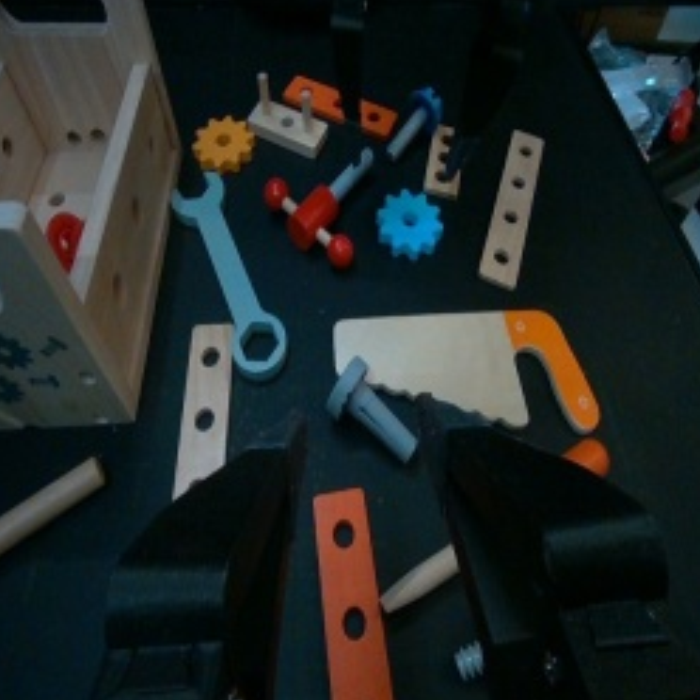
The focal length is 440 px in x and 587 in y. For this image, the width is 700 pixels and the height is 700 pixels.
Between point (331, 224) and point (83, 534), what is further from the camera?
point (331, 224)

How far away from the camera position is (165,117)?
36.7 centimetres

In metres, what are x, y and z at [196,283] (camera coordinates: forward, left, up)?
(0.337, 0.117, 0.038)

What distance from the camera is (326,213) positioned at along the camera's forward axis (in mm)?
349

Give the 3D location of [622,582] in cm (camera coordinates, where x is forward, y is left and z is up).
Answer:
(7.1, -4.4, -2.9)

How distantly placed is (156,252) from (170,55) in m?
0.238

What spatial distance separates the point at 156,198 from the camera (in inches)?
13.64

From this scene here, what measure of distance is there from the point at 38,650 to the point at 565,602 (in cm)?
26.8

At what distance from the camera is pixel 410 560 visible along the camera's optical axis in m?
0.256

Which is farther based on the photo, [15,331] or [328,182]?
[328,182]

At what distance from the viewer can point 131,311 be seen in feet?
0.965

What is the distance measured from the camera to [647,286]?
0.355m

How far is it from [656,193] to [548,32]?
8.69 inches

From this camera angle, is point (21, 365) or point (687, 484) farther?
point (687, 484)

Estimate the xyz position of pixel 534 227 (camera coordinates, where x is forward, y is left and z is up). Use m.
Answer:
(0.381, -0.160, 0.080)

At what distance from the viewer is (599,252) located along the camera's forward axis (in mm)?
371

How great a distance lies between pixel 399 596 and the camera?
0.768 ft

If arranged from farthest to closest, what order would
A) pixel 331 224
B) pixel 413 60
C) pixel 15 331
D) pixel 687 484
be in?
pixel 413 60 > pixel 331 224 > pixel 687 484 > pixel 15 331

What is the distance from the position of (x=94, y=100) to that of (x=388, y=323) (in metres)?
0.272

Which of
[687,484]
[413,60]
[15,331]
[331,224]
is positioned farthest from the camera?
[413,60]

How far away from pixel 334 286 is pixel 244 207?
0.331ft

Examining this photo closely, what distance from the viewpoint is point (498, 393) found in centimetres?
30.3
